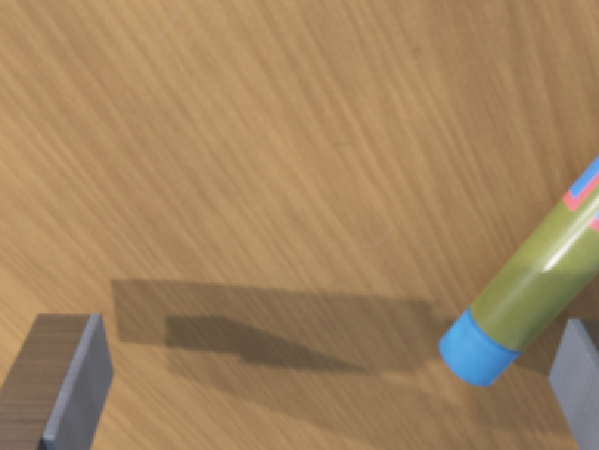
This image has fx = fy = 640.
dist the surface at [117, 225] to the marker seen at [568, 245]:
0.092m
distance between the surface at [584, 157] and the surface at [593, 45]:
0.023m
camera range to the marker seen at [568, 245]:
0.125m
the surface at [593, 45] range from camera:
0.118m
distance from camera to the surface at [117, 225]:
0.136m
